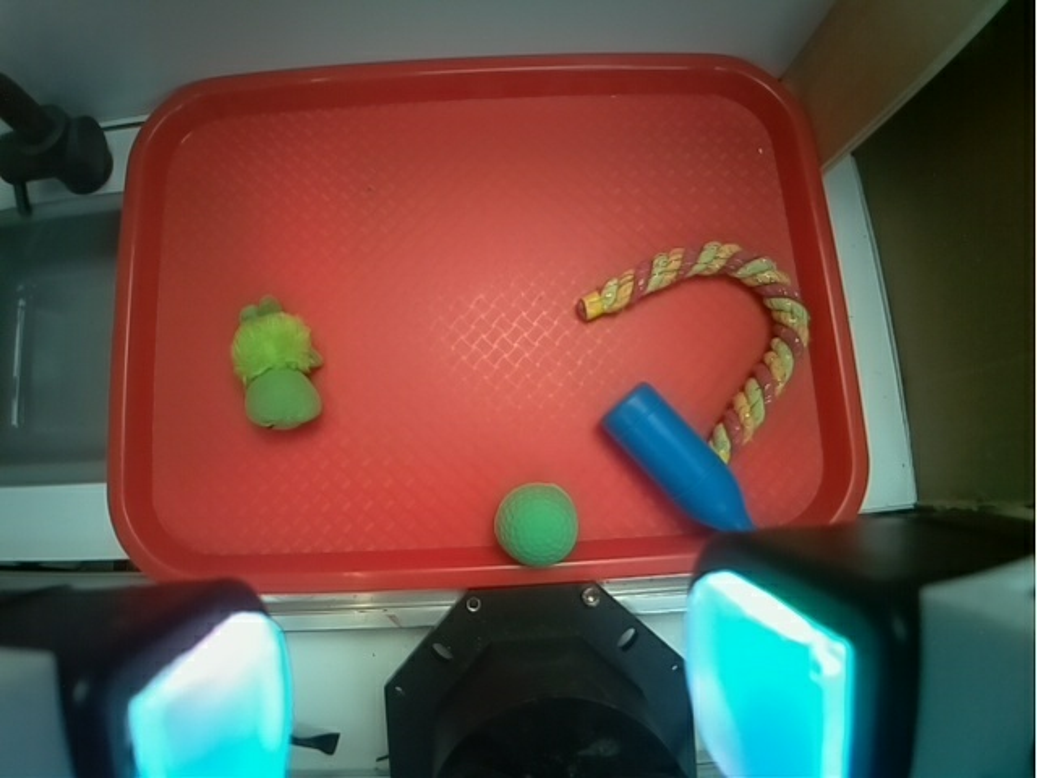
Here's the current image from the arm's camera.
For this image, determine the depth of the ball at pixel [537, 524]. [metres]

It's 0.253 m away.

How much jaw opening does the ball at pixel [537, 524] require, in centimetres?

4.0 cm, roughly.

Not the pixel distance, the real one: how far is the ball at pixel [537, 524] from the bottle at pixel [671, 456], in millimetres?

roughly 74 mm

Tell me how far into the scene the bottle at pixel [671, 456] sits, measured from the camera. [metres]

Roughly 0.261 m.

